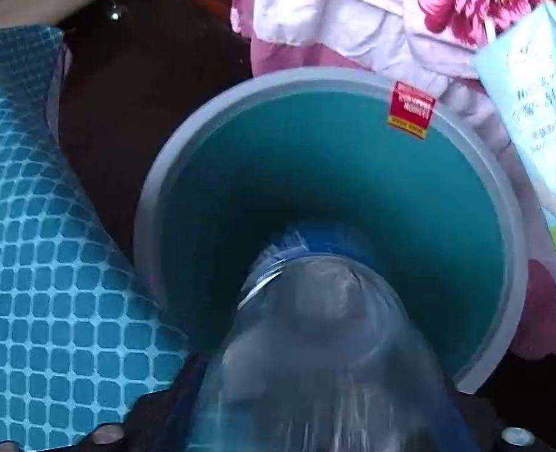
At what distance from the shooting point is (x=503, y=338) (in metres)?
0.173

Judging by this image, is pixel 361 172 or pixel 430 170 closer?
pixel 430 170

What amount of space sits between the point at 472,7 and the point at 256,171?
21.6 centimetres

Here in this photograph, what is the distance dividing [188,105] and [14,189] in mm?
737

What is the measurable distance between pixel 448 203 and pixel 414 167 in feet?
0.128

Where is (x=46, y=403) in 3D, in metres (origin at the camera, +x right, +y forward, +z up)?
(-0.096, 0.119, -0.068)

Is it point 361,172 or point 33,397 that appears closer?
point 33,397

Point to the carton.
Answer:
(553,113)

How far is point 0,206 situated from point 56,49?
27.7 centimetres

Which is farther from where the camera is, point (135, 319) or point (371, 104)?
point (371, 104)

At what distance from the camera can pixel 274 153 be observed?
0.959 ft

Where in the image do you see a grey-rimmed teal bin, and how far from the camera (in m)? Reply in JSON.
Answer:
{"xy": [174, 212], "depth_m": 0.224}

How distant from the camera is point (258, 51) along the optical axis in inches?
16.85

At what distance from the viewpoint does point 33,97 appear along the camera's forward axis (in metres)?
0.307

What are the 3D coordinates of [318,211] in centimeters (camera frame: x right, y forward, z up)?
(4.0, 37.8, 1.4)

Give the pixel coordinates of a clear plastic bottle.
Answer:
(321,360)

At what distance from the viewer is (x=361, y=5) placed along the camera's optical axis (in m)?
0.332

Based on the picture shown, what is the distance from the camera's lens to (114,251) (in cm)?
14.7

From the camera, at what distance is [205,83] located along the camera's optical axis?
2.798 feet

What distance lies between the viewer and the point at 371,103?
0.845ft
